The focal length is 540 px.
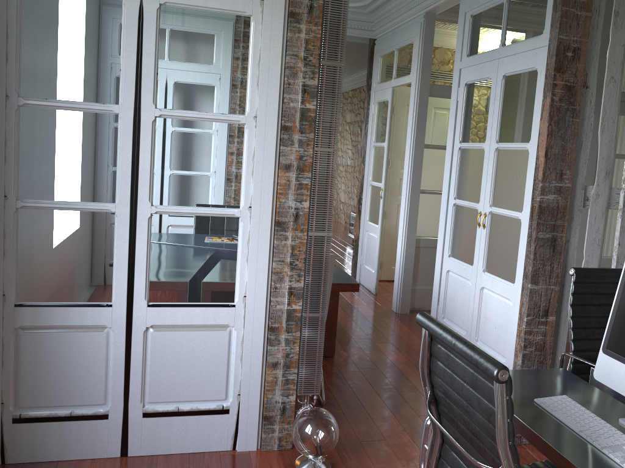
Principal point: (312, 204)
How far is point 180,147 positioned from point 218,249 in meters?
0.50

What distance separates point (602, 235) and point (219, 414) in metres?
2.19

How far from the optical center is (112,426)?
2.48 metres

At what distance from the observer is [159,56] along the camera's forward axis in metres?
2.37

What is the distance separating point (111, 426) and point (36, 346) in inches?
19.8

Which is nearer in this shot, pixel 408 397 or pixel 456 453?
pixel 456 453

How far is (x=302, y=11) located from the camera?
245cm

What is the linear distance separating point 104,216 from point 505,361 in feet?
8.41

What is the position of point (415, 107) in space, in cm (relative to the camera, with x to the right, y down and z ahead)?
(94, -88, 494)

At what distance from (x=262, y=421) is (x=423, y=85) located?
338cm

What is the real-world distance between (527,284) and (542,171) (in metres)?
0.59

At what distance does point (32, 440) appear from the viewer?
2409 mm

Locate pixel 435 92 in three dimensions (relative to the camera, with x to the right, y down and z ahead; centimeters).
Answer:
(115, -104, 506)

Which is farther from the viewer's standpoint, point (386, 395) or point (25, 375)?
point (386, 395)

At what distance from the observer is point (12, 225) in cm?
229

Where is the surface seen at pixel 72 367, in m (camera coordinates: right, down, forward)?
(-1.08, 0.74, 2.42)

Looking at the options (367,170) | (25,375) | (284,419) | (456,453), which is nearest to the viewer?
(456,453)

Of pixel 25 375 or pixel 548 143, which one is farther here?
pixel 548 143

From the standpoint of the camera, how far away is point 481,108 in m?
3.85

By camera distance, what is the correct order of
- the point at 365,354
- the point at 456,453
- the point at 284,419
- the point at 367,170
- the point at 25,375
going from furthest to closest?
1. the point at 367,170
2. the point at 365,354
3. the point at 284,419
4. the point at 25,375
5. the point at 456,453

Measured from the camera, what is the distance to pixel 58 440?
2.43 meters

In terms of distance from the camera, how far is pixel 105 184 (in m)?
2.37

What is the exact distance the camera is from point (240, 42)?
2.44 metres
